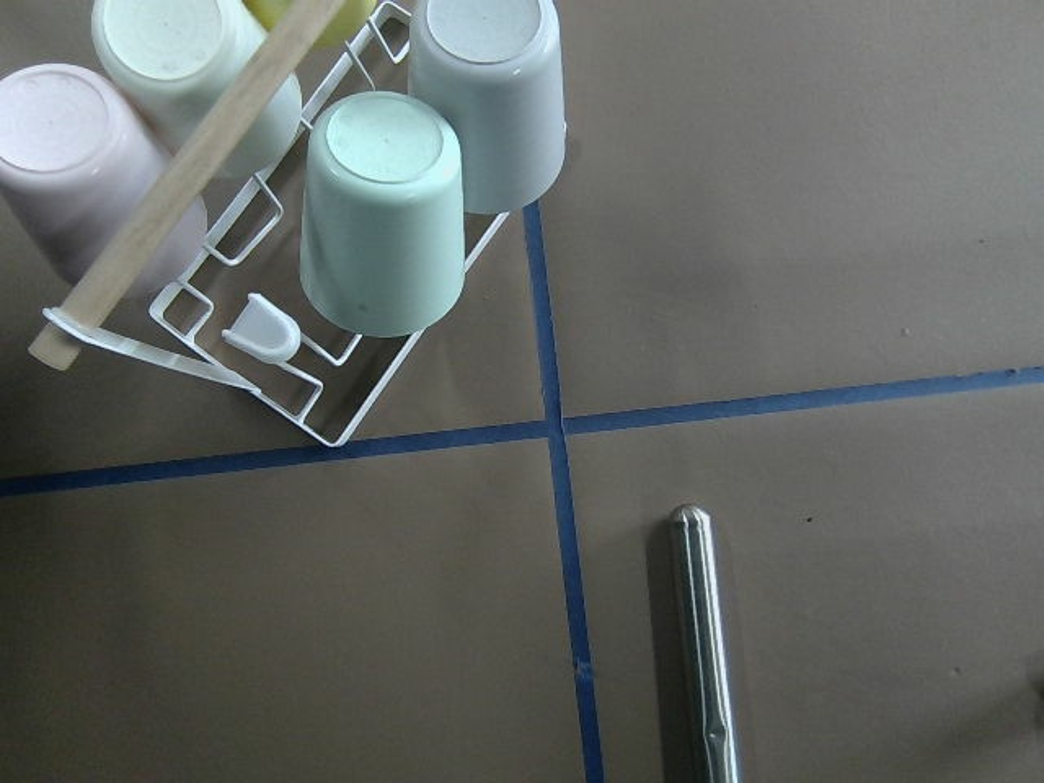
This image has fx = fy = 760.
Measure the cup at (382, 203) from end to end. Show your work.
Actual size ≈ 10.0 cm
Opposite edges: (382, 92), (382, 336)
Apparent size = 336 - 92 = 244 px
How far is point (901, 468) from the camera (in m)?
0.426
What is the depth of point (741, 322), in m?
0.433
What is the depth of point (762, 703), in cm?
41.4
